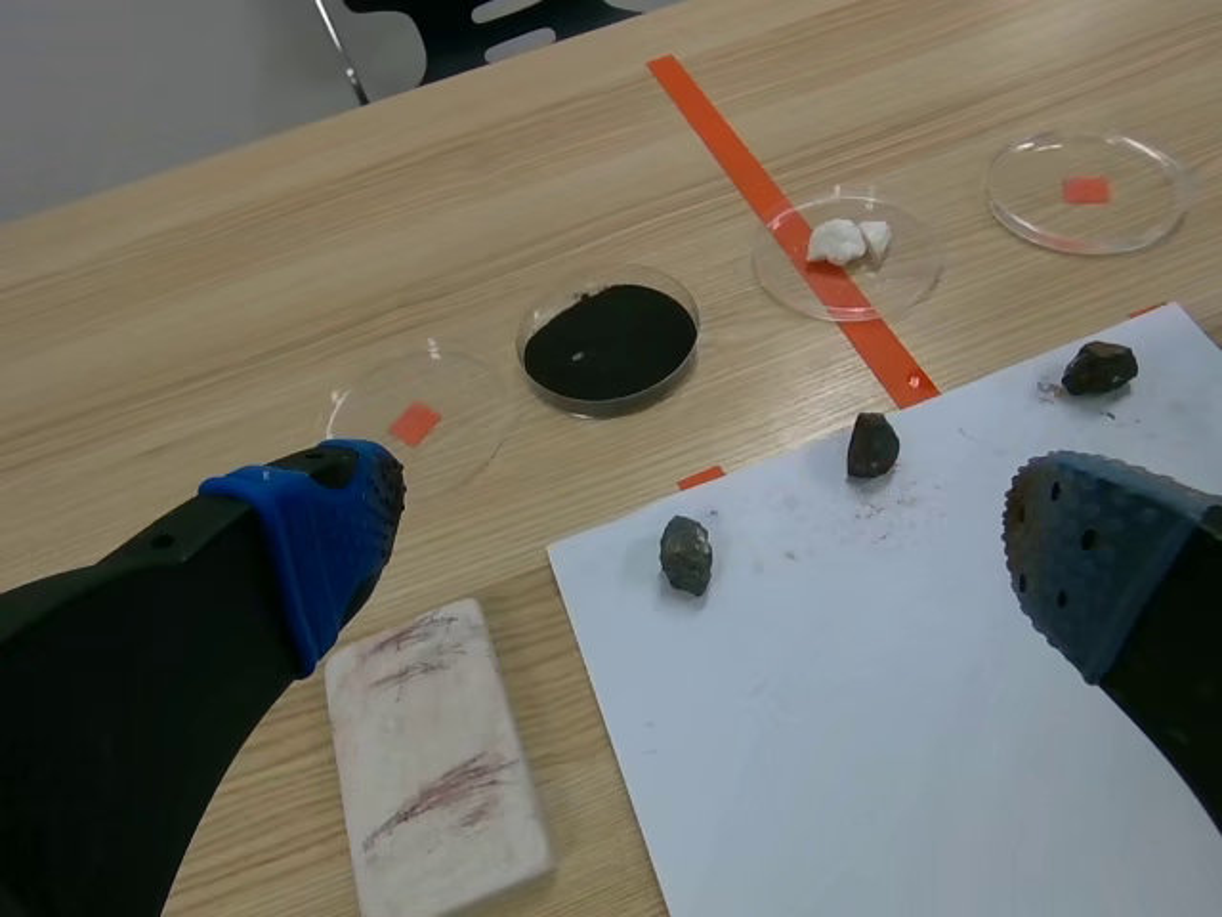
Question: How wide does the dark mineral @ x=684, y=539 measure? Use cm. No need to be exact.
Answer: 2

